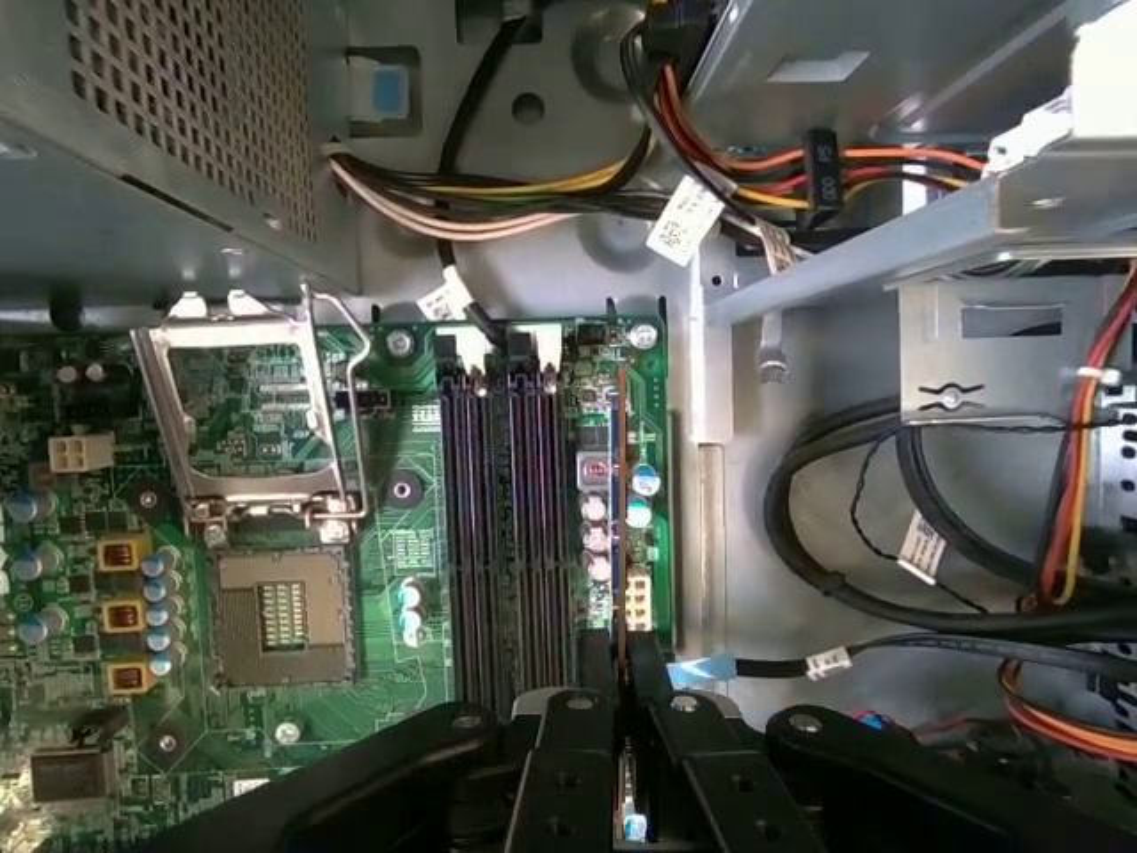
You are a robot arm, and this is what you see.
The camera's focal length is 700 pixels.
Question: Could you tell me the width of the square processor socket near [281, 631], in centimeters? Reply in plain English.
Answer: The physical width of the square processor socket near [281, 631] comes out to 3.9cm.

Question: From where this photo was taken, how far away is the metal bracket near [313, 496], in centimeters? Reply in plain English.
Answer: From the lens, the metal bracket near [313, 496] is about 20.3cm away.

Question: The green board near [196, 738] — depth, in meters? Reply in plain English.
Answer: The green board near [196, 738] lies at roughly 0.212m from the camera.

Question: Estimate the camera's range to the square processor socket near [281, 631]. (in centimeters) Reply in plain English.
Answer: The camera sees the square processor socket near [281, 631] at a depth of 21.0cm.

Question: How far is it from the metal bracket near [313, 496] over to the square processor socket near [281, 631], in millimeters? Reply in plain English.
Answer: The Euclidean distance from the metal bracket near [313, 496] to the square processor socket near [281, 631] measures 44mm.

